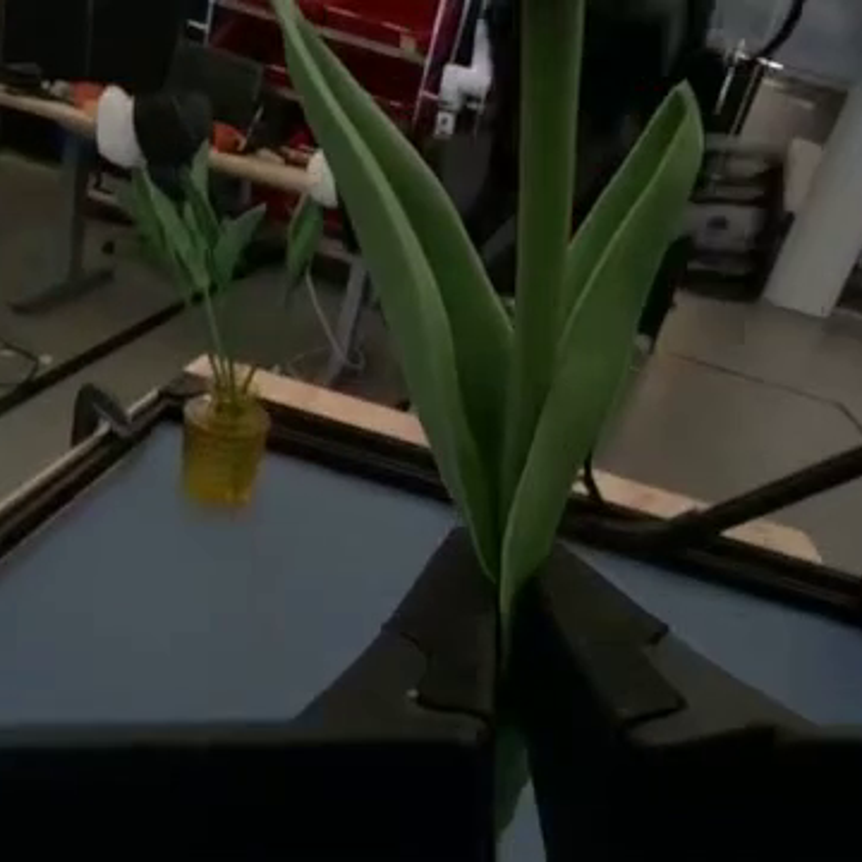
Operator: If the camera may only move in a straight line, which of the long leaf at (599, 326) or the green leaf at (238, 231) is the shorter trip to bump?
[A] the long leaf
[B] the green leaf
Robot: [A] the long leaf
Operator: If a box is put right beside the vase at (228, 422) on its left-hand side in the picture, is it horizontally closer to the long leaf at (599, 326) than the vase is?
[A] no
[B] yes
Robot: [A] no
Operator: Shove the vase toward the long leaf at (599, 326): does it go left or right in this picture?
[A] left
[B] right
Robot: [B] right
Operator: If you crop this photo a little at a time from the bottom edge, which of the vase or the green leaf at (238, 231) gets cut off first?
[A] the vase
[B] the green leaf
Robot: [A] the vase
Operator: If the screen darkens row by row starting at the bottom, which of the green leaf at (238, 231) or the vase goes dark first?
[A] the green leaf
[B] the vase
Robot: [B] the vase
